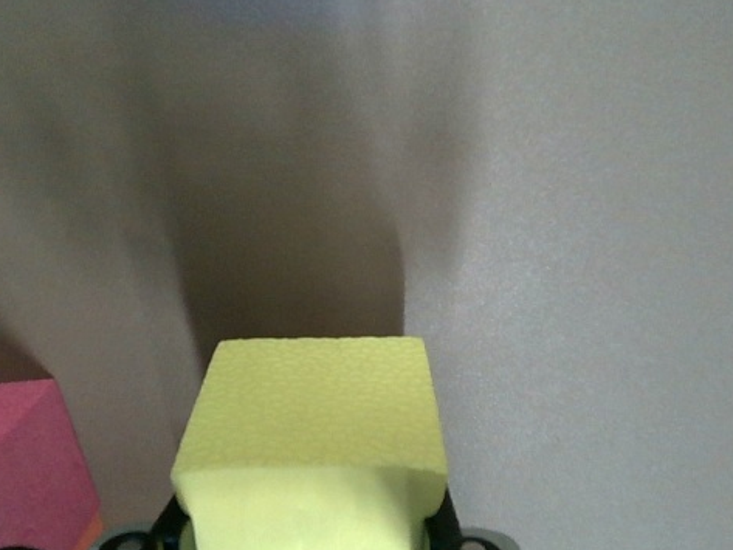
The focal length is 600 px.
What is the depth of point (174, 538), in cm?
12.2
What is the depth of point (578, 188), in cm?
17.7
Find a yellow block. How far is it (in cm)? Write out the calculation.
Pixel: (310, 471)
Opposite edges: (178, 495), (442, 495)
Size in the image = 442 - 178 = 264 px
Physical size ~ 5.6 cm
Depth = focal length * physical size / size in the image = 600 * 5.6 / 264 = 12.7 cm
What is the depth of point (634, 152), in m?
0.17
